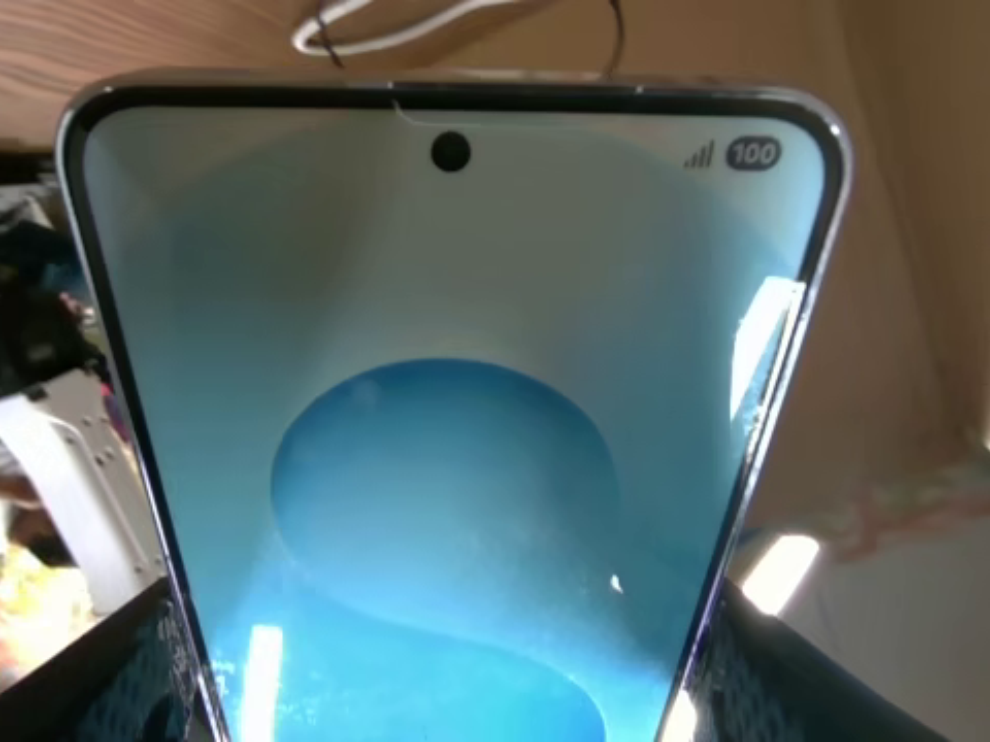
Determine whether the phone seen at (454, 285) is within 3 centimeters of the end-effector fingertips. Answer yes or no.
no

